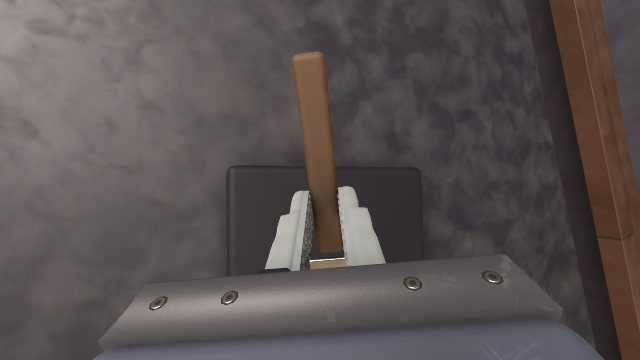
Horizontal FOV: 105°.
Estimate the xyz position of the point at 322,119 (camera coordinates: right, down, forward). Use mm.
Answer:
(1, -34, 138)

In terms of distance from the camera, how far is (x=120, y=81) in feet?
0.832

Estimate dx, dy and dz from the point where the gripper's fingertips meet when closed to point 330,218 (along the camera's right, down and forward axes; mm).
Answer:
(4, 11, 0)

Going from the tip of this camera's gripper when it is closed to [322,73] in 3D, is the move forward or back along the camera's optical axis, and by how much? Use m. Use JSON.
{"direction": "back", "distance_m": 0.034}

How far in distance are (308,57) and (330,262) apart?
137 mm

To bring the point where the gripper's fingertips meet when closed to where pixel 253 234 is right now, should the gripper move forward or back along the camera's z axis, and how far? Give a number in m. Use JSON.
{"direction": "forward", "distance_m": 0.105}

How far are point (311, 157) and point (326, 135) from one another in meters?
0.016

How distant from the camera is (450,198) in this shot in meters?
0.384

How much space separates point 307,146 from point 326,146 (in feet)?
0.037

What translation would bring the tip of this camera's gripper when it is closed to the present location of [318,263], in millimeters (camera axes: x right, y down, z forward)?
(-4, 48, 20)

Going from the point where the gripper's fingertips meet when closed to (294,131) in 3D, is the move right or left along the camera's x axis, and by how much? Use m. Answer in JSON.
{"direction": "left", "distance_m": 0.035}

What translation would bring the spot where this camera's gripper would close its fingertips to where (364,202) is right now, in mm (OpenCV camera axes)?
(53, 14, 149)

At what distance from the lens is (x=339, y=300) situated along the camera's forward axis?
2.50 inches

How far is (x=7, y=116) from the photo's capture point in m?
0.225

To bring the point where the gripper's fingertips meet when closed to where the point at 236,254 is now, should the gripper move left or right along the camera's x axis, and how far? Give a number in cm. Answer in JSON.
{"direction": "left", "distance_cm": 9.2}

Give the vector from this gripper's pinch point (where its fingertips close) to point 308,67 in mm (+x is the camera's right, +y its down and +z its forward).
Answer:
(-9, -73, -35)

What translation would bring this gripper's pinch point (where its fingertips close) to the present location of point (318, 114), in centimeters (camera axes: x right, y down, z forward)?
(-0.4, -5.1, -2.6)

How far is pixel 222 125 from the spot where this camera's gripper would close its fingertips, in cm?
18.4

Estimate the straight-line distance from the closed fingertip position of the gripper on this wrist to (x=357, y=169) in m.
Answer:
0.159

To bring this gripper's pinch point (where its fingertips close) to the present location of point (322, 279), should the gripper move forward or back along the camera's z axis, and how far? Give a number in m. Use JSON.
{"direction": "back", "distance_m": 0.092}
